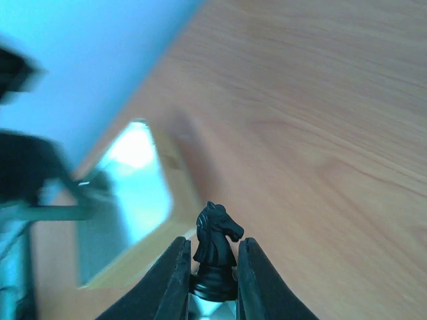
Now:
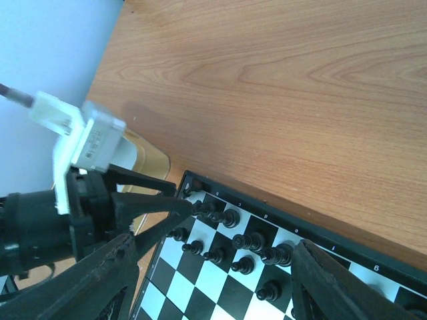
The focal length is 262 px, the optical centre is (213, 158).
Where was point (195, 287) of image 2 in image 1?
out of view
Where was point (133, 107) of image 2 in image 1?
[187, 121]
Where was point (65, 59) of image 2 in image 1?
[137, 26]
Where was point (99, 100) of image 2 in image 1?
[156, 88]
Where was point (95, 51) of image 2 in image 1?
[172, 25]
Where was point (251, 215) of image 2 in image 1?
out of view
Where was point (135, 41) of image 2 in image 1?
[217, 38]
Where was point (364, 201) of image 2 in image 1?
out of view
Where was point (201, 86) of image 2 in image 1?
[269, 149]
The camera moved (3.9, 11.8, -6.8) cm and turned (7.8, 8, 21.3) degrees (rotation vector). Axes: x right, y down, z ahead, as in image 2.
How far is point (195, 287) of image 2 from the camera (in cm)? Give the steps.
In image 1: out of view, so can't triangulate
Depth by eye ≈ 27.5 cm
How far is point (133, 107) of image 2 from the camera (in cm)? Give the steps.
In image 1: (187, 121)
Lens distortion: small
Without the rotation = (187, 121) rotated by (-7.8, -8, -21.3) degrees = (145, 175)
Disparity in y = 175 - 107 = 68 px
Pixels from centre = 175 - 158 = 17 px
Depth = (focal length × move down - pixels from centre × move ahead) / disparity = (262 × 11.8 - 17 × (-6.8)) / 68 = (3091.6 - (-115.6)) / 68 = 3207.2 / 68 = 47.2 cm
